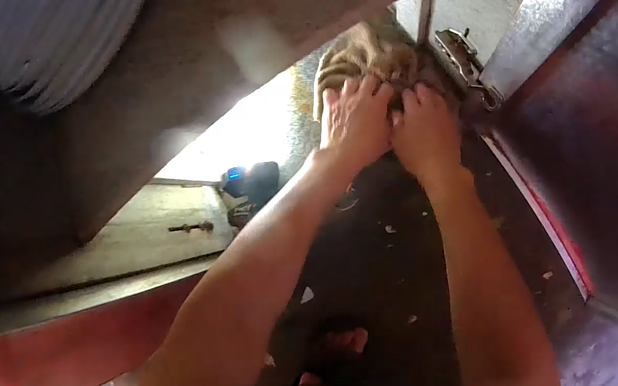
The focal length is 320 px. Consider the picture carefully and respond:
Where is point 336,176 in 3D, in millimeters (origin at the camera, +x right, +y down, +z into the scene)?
(29, -18, 331)

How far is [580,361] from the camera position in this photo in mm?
423

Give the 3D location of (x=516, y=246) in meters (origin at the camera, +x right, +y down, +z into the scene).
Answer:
(0.387, 0.109, 0.501)

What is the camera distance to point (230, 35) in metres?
0.18

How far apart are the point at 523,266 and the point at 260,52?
0.58 meters

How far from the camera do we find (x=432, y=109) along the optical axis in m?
0.36

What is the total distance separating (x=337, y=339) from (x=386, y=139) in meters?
0.39

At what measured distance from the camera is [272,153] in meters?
0.52

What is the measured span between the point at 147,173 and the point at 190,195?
0.773 ft

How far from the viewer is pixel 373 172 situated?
584 millimetres

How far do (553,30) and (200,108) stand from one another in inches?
9.56

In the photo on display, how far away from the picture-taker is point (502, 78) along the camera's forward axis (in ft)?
0.85

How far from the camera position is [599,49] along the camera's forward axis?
0.12 m

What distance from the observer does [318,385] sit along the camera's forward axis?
51.1cm

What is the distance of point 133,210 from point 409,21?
41.9 cm

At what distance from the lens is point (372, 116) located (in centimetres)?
37.4

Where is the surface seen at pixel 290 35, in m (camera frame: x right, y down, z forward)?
(-0.013, -0.091, 0.168)

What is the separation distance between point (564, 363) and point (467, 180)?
1.810 ft
